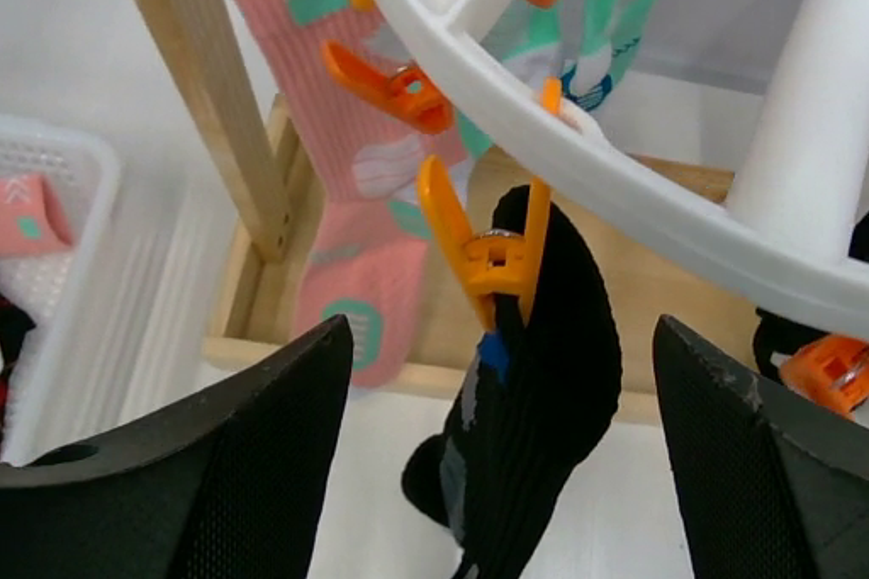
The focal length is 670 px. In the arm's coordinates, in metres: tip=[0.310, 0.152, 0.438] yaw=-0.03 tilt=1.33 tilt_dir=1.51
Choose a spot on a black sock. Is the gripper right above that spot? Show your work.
Black sock: pixel (543, 398)
Where the gripper would land: (420, 491)
Gap right in the image ≈ 0.027 m
Gap up in the image ≈ 0.002 m
Image right, in the arm's axes = (cos(yaw), sin(yaw)) = (cos(-0.03), sin(-0.03)) = (1.000, -0.030)
Image up, in the arm's axes = (-sin(yaw), cos(yaw)) = (0.030, 1.000)
Move = gap right × image right + gap up × image up = 0.027 × (1.000, -0.030) + 0.002 × (0.030, 1.000) = (0.027, 0.001) m
New position = tip + move = (0.310, 0.152) + (0.027, 0.001) = (0.337, 0.153) m
Length of the move = √(0.027² + 0.001²) = 0.027 m
Lined up (within 0.02 m)? 0.027 ≥ 0.02, so no
